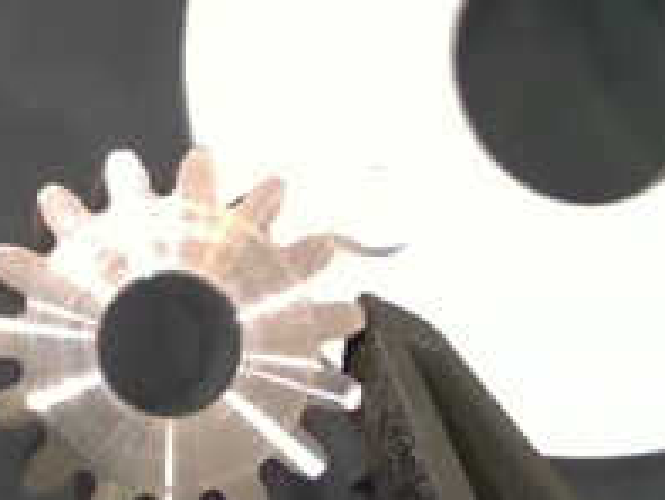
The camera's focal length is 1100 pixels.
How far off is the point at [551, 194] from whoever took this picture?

21.5cm.

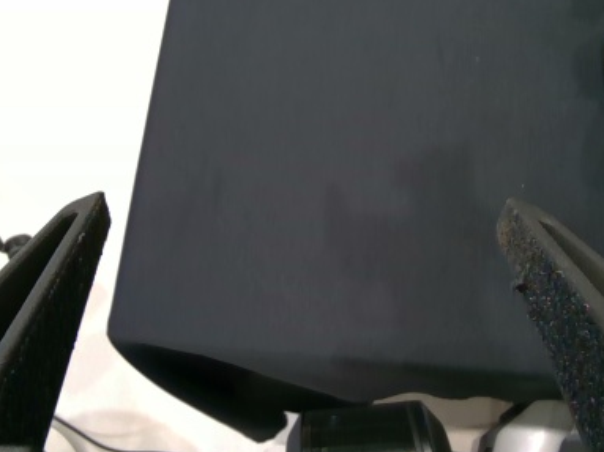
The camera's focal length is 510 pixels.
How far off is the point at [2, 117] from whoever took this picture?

160.2cm.

